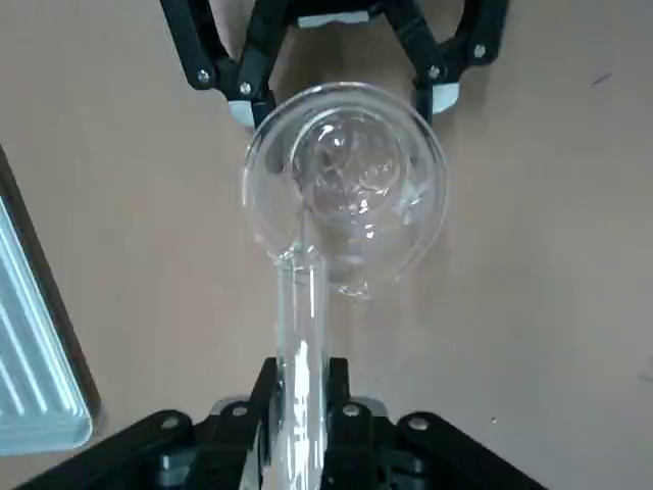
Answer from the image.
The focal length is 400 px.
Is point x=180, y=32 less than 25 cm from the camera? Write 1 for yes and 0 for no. 1
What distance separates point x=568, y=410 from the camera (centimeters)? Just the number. 28.3
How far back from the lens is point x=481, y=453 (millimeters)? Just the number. 90
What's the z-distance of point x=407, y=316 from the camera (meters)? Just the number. 0.268
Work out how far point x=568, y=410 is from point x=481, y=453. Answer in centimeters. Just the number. 24.7
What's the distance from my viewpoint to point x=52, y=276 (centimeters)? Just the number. 27.4
